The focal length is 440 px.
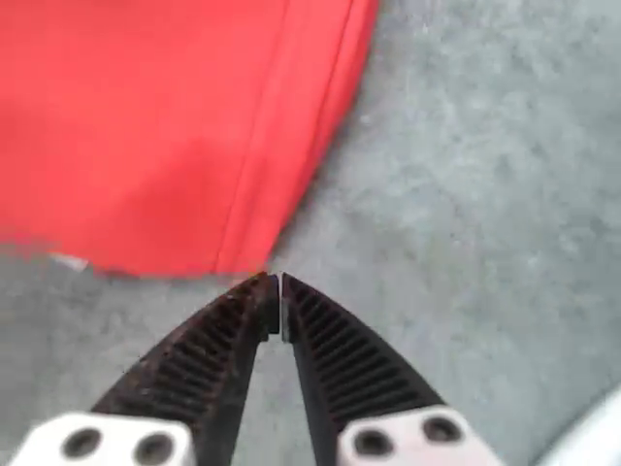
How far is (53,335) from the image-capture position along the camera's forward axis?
0.177 meters

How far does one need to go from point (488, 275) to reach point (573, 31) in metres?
0.086

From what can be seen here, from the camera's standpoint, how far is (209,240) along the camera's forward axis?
16.2cm

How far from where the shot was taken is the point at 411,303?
0.559 feet

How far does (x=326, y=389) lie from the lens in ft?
0.293

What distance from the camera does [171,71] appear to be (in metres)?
0.144

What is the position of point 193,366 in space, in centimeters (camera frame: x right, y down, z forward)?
(-2.3, 2.9, 9.2)

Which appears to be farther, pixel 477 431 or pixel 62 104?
pixel 477 431

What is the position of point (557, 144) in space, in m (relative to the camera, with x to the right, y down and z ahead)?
(0.086, -0.029, 0.151)

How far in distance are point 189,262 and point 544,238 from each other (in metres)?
0.131

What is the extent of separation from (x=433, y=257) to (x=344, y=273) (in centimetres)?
3.3

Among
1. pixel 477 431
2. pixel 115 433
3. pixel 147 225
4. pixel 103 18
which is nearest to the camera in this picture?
pixel 115 433

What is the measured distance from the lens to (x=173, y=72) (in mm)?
144

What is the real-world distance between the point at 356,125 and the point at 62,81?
0.321 feet

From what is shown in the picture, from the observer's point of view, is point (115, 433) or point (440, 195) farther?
point (440, 195)

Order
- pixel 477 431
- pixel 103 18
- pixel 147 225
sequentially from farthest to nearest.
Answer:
pixel 477 431, pixel 147 225, pixel 103 18

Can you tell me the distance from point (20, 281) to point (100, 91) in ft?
0.265

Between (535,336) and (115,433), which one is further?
(535,336)

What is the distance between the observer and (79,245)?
0.534ft

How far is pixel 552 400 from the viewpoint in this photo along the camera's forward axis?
0.184m

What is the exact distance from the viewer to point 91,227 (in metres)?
0.160

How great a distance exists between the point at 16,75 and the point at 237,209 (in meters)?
0.084

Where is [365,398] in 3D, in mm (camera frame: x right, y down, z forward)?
(12, 33, 86)
